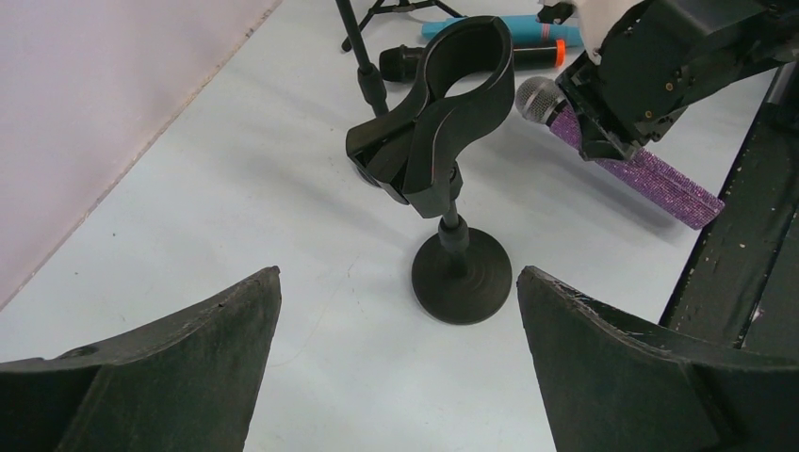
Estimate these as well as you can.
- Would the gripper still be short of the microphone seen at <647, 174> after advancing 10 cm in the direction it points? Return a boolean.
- true
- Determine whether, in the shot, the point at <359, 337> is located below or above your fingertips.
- below
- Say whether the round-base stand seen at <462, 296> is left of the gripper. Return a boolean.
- false
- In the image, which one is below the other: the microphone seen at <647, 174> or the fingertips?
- the fingertips
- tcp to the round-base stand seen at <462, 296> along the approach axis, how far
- 141 mm
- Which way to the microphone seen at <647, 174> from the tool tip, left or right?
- right
